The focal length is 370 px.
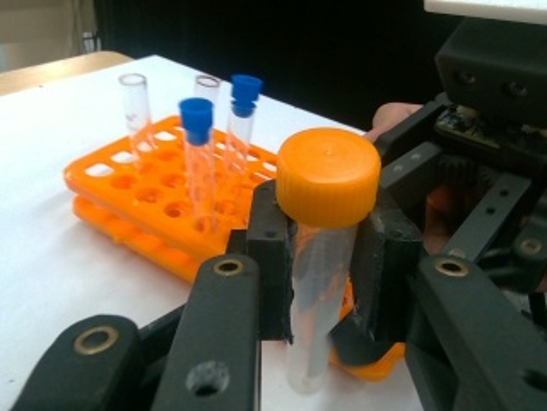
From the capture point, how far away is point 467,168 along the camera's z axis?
16.0cm

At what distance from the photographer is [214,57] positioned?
128.8 cm

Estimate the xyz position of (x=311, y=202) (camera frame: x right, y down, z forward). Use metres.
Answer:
(0.009, -0.001, 0.082)

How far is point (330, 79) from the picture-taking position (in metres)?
1.096

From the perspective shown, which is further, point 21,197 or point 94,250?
point 21,197

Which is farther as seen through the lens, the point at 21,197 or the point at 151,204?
the point at 21,197

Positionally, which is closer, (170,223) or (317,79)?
(170,223)

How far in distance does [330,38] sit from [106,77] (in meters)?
0.740

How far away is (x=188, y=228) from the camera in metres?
0.224

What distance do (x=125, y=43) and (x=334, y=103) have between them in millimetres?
801

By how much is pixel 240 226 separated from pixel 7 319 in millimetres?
141

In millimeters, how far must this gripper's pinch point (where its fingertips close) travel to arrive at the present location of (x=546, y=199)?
87

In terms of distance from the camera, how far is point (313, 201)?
0.267 feet

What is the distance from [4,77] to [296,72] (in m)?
0.821

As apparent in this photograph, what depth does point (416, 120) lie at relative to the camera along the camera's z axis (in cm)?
17.8

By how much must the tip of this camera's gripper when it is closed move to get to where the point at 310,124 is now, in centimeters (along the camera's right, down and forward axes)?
(3.6, -11.0, 35.7)

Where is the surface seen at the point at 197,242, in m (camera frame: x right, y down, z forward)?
(-0.044, 0.021, 0.217)

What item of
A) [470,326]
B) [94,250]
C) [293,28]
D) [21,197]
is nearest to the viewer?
[470,326]

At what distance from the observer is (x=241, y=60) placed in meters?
1.236

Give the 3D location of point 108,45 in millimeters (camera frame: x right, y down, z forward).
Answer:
(-598, -581, 1348)

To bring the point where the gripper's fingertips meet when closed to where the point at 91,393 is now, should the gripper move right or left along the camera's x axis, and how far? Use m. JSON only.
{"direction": "left", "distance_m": 0.035}

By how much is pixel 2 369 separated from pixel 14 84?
41.3 cm

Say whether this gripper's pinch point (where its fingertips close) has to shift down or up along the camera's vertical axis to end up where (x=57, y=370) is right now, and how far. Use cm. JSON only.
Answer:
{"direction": "down", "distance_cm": 1.6}

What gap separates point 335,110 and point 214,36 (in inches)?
19.49

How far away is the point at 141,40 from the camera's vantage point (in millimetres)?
1349

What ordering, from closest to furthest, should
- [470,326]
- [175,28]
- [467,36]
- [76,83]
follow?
1. [470,326]
2. [467,36]
3. [76,83]
4. [175,28]

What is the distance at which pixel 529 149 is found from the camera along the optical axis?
14.2 centimetres
